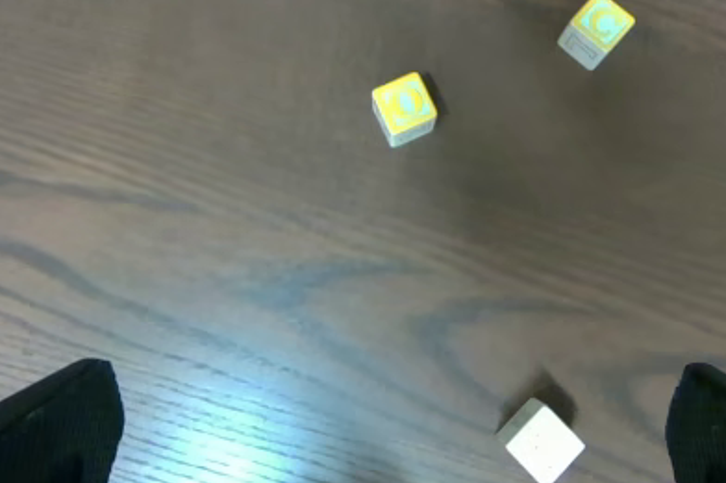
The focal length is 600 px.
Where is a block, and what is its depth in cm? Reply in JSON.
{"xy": [539, 439], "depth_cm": 31.2}
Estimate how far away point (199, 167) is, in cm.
36.9
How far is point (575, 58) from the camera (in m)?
0.388
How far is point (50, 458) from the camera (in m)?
0.078
